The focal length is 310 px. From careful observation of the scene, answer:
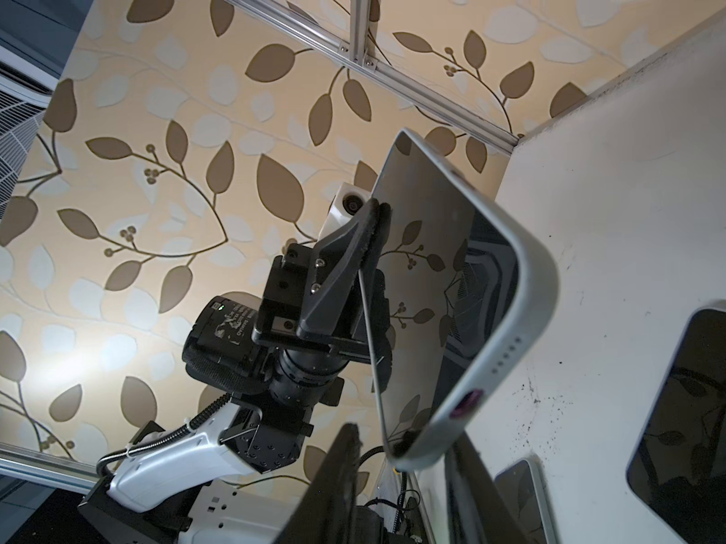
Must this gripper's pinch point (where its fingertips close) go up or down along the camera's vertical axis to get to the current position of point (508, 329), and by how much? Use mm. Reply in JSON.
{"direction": "up", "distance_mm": 37}

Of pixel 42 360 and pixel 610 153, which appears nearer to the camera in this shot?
pixel 610 153

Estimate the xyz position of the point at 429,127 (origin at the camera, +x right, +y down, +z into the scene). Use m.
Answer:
(0.172, -0.339, 0.743)

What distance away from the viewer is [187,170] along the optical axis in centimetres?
72.1

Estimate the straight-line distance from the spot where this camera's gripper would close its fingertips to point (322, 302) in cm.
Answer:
10.1

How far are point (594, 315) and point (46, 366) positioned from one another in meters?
1.015

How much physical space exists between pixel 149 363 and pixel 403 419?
82.3cm

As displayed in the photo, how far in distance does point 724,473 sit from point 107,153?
0.998 metres

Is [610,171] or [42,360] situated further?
[42,360]

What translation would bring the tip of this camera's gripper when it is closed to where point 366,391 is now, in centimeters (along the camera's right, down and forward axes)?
(0.6, 23.3, 68.2)

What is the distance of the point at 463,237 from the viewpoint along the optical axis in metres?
0.083

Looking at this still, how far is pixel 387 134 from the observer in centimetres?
73.9

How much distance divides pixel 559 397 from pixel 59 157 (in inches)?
38.86

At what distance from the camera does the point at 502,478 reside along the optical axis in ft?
1.165

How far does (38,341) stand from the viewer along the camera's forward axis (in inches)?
28.73

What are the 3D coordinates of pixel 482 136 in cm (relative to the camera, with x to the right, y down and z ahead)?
(30.4, -32.1, 73.1)

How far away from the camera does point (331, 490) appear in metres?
0.068

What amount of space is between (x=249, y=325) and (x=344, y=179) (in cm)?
53.8

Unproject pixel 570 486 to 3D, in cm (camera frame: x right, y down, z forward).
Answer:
(20.3, 19.6, 27.8)

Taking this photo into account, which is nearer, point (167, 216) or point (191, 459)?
point (191, 459)

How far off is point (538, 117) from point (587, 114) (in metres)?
0.178

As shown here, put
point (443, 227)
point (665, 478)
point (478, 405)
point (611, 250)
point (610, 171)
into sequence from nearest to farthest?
point (478, 405) → point (443, 227) → point (665, 478) → point (611, 250) → point (610, 171)

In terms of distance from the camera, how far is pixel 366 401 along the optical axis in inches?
30.62

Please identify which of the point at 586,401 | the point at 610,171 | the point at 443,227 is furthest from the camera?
the point at 610,171

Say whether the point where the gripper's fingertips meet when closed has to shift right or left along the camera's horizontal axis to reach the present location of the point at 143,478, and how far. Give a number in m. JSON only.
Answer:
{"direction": "left", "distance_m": 0.230}

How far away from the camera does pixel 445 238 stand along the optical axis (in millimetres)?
92

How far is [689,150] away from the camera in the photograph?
0.869 ft
